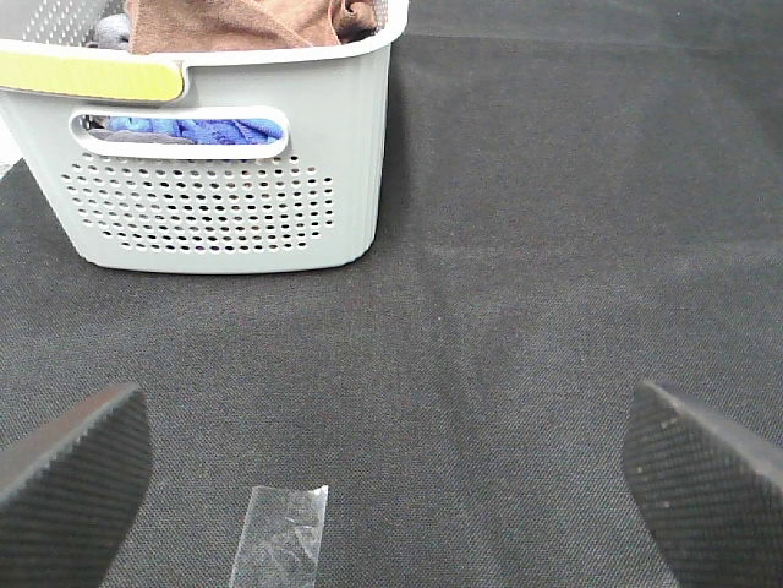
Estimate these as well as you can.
Input: How far must the arm move sideways so the gripper is aligned with the basket at (220, 185)? (Unit: inches) A rough figure will do. Tell me briefly.
Output: Approximately 4 inches to the left.
Input: How far must the arm move sideways so the gripper is aligned with the towel at (233, 21)? (Unit: inches) A rough figure will do. Tell me briefly.
Output: Approximately 4 inches to the left.
Input: How far forward along the approach axis does the basket at (220, 185) sit relative to the gripper's fingertips? (Unit: inches) A rough figure will do. Answer in a sentence.
Output: That'd be 11 inches.
Input: Estimate depth: the towel at (233, 21). (Unit: inches) A rough figure will do. Tell me briefly.
Output: Roughly 18 inches from the viewpoint.
Input: From the camera's perspective on the wrist, up or down to point at the towel at (233, 21)? Answer in a sentence.
Output: The answer is up.
